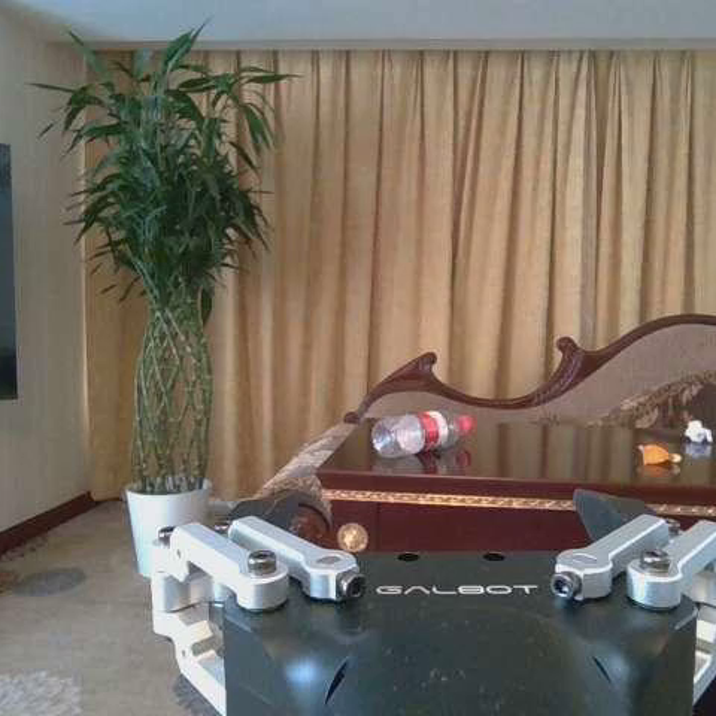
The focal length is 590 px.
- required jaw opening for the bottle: 0.06 m
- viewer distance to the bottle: 0.91 m
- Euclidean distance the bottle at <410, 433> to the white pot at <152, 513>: 1.72 m
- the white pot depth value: 2.24 m
